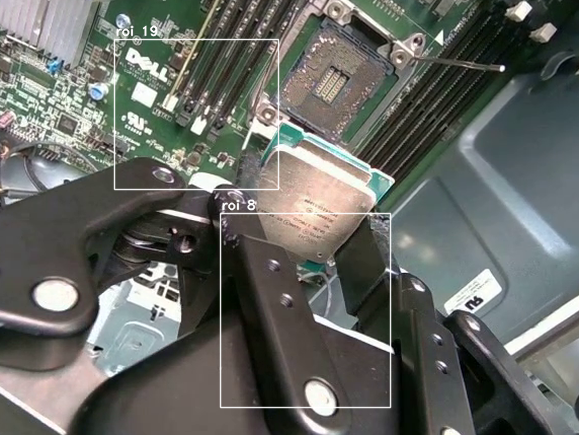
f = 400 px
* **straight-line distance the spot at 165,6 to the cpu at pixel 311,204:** 6.2 inches.
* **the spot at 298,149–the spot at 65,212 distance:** 3.3 inches.
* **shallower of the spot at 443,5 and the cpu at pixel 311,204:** The cpu at pixel 311,204.
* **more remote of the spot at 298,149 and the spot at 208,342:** The spot at 298,149.
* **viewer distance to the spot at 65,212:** 3.0 inches.
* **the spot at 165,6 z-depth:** 8.8 inches.
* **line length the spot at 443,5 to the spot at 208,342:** 9.0 inches.
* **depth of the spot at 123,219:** 3.5 inches.
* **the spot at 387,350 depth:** 3.6 inches.
